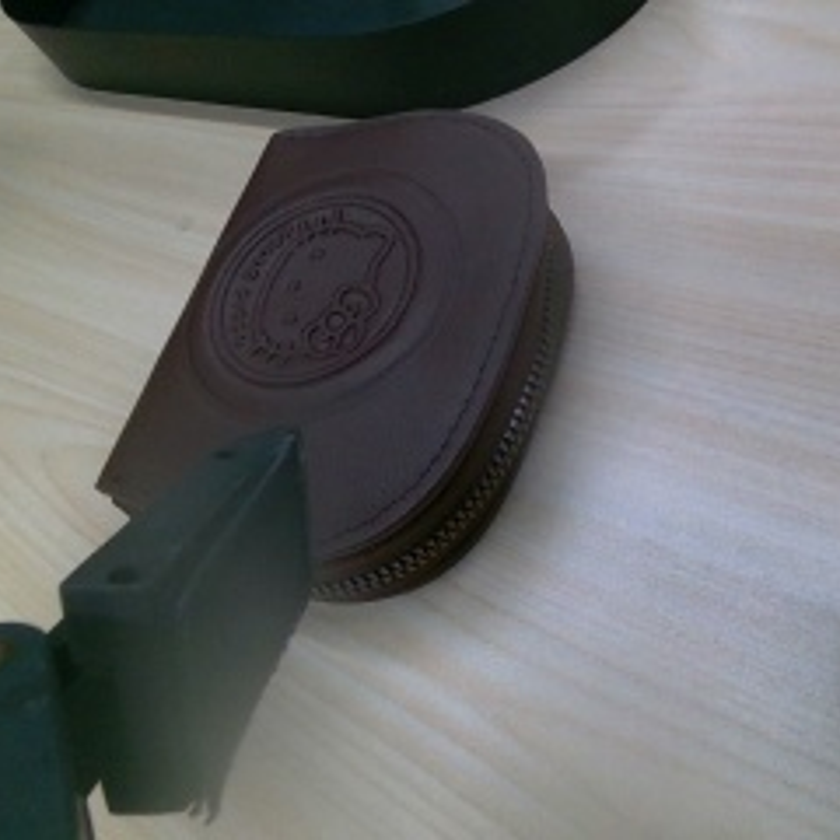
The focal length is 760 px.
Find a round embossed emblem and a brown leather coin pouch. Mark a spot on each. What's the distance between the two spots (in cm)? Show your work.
Round embossed emblem: at (316, 274), depth ≈ 16.4 cm
Brown leather coin pouch: at (369, 330), depth ≈ 15.3 cm
Offset across the image ≈ 1.9 cm
Depth offset = 16.4 − 15.3 = 1.1 cm
Distance = √(offset across the image² + depth offset²) = √(1.9² + 1.1²) = 2.2 cm
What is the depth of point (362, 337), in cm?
15.2
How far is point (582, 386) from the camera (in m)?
0.17
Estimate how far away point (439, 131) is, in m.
0.17
